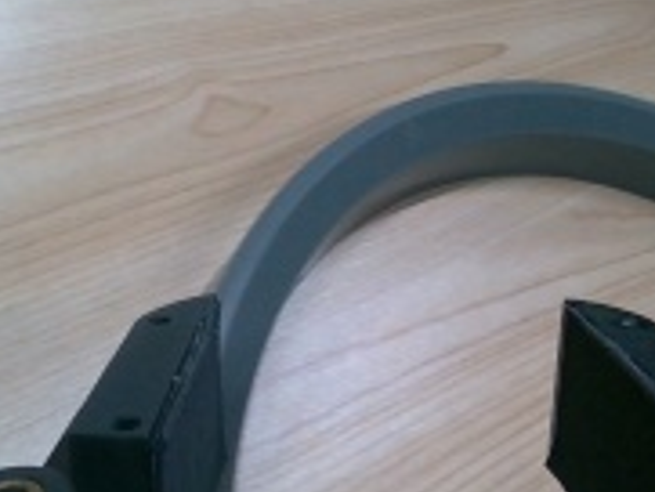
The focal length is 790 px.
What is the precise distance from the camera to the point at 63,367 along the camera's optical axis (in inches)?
5.36

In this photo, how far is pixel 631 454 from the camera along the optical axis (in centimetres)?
8.2

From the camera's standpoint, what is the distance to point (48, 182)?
0.513 ft

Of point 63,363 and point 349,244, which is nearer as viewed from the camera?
point 63,363

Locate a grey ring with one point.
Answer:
(642, 157)

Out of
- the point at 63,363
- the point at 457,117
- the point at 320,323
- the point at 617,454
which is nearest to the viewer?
the point at 617,454

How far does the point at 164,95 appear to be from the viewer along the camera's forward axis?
0.595 ft

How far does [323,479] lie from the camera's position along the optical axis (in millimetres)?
142

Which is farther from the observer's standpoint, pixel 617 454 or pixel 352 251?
pixel 352 251

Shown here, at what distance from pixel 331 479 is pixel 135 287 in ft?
0.17

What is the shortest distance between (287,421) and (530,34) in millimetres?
164

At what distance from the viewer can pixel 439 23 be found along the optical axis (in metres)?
0.24

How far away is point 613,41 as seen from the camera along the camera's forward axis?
0.899 feet

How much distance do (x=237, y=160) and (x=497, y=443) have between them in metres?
0.08

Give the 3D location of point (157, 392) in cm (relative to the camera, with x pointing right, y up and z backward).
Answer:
(-1.7, -1.5, -7.8)

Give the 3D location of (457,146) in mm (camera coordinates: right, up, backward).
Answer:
(31, 23, -191)

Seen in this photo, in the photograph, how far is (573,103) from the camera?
0.683ft

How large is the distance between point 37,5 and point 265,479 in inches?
4.68
